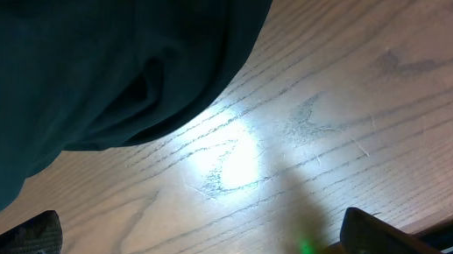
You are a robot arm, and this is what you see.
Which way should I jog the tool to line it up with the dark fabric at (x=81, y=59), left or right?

Left.

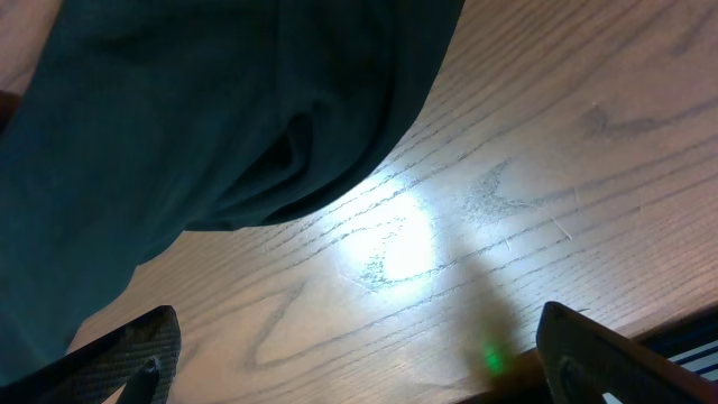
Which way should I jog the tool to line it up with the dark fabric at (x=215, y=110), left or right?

Left.

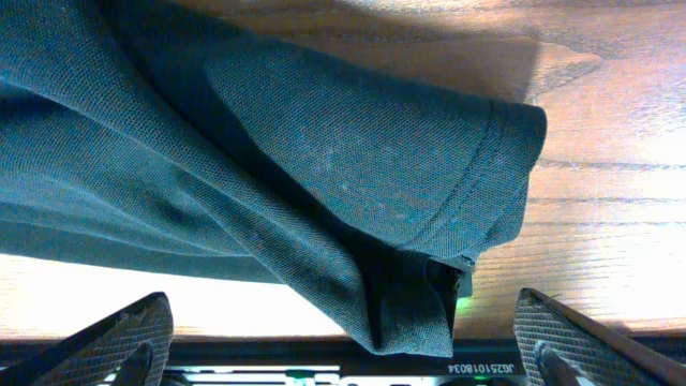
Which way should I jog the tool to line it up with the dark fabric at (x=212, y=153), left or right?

Left.

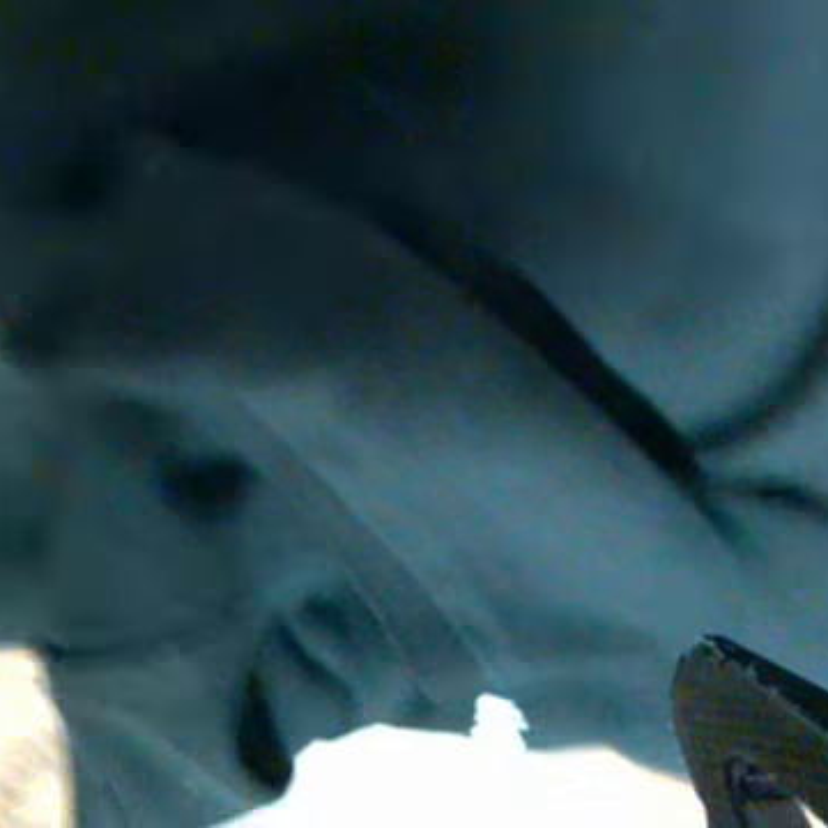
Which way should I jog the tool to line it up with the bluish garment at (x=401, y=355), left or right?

Right.

